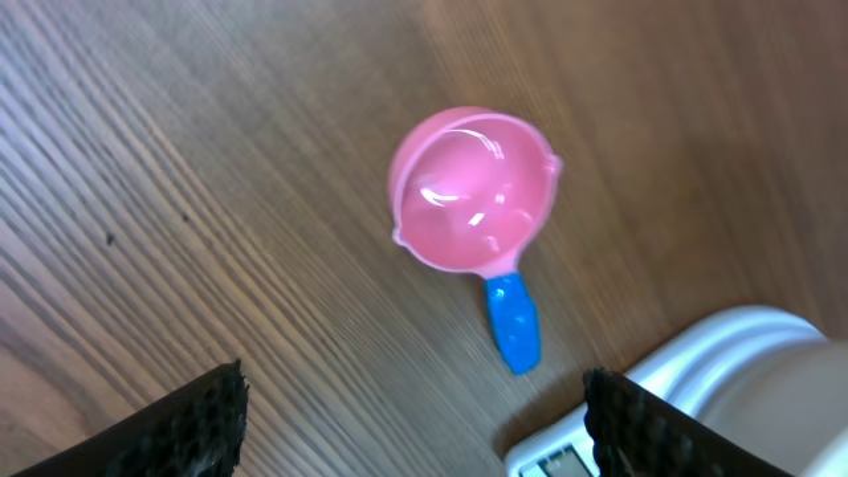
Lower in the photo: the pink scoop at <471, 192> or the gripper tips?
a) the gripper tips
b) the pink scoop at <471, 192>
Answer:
a)
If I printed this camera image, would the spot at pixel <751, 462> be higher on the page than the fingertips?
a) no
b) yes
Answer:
a)
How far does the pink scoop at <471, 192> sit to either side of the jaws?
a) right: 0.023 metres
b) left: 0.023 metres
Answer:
a)
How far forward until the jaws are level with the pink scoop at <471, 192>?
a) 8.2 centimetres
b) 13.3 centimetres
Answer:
b)
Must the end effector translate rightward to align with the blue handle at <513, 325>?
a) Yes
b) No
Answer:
a)
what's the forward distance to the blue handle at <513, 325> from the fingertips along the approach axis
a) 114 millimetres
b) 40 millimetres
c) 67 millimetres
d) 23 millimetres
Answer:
a)
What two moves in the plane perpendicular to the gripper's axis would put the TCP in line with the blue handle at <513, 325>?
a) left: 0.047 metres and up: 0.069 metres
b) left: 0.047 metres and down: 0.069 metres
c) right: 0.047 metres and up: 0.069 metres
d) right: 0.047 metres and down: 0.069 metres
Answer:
d)
